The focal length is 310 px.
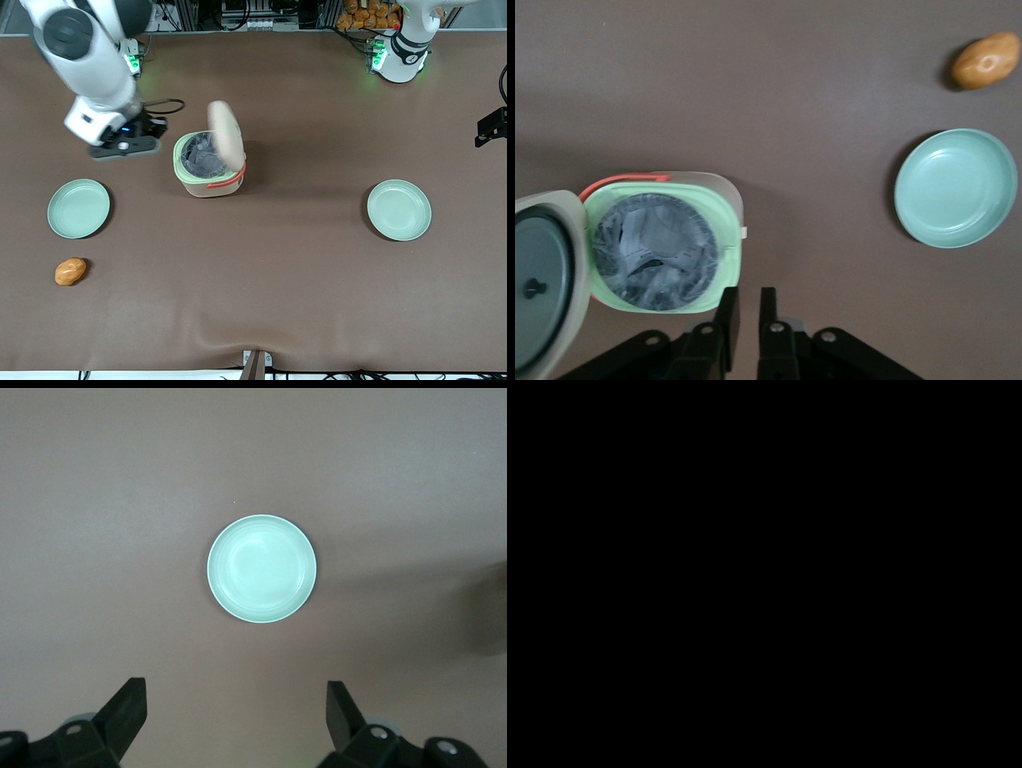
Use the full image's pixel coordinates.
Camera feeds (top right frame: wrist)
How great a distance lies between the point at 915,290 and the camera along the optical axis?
0.549m

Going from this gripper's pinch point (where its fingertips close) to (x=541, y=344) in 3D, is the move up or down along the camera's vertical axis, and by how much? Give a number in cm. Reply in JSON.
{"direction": "down", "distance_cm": 9.3}

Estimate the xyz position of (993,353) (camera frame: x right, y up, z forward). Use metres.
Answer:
(0.422, -0.313, 0.578)

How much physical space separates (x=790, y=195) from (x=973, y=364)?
488 mm

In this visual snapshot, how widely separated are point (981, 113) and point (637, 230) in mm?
545

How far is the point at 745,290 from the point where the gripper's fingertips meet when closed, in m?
0.405

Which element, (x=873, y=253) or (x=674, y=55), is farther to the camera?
(x=873, y=253)

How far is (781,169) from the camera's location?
50.1 centimetres

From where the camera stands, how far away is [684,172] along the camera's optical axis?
0.462 meters

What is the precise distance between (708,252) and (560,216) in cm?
15.2

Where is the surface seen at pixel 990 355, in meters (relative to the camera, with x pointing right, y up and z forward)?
(0.418, -0.316, 0.579)

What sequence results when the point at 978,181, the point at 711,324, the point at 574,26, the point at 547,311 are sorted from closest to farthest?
the point at 711,324 < the point at 547,311 < the point at 574,26 < the point at 978,181

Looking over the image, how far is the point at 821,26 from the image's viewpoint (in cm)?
46.4

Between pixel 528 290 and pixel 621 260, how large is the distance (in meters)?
0.087

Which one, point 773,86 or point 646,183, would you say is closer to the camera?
point 646,183

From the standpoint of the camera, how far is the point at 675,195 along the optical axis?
13.12 inches

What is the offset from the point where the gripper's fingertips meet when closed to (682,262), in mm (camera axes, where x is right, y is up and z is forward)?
(-95, -31, 202)

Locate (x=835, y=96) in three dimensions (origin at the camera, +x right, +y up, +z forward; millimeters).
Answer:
(100, 150, 483)

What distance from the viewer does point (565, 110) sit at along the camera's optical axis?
473mm

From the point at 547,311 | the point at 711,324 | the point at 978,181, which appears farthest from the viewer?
the point at 978,181

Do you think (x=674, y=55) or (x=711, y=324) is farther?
(x=674, y=55)

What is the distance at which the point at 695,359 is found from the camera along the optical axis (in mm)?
86

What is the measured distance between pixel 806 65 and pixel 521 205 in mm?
401

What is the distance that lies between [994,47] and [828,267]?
16.29 inches

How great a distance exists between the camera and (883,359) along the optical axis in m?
0.090

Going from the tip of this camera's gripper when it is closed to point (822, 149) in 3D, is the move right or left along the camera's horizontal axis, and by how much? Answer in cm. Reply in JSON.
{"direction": "right", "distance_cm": 9.1}

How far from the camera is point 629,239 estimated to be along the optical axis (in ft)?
1.145
